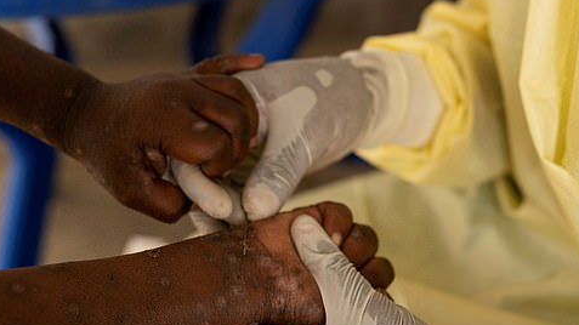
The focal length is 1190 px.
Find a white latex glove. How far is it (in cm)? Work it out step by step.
Pixel: (324, 121)
Edges: (188, 194), (424, 68)
Size in the image = √((424 − 188)² + (194 − 68)²) = 268 px
Physical size ≈ 18.0 cm
Distance from the camera = focal length × physical size ÷ size in the image = 1190 × 18.0 ÷ 268 = 79.9 cm
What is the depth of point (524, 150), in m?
0.825
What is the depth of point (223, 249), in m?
0.714
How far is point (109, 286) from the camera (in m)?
0.668
